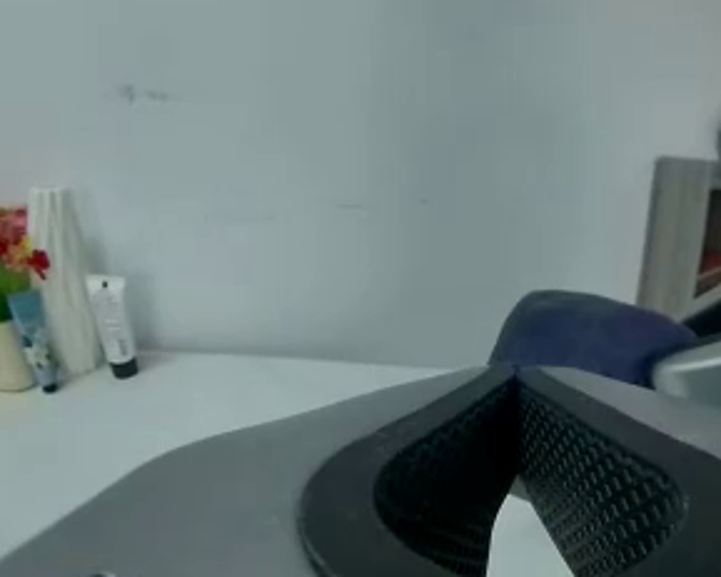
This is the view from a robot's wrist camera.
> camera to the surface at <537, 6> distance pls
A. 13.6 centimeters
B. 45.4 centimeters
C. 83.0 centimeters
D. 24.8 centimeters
B
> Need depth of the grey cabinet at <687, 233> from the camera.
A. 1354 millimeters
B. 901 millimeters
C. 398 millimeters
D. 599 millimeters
D
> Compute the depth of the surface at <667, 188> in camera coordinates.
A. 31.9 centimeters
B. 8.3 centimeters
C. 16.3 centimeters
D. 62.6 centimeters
D
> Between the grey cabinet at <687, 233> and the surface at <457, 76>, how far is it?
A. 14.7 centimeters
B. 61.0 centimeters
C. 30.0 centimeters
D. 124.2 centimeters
B
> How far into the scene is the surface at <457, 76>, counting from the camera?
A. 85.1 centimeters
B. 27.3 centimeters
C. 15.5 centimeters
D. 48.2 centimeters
D
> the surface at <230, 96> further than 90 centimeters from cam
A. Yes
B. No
B
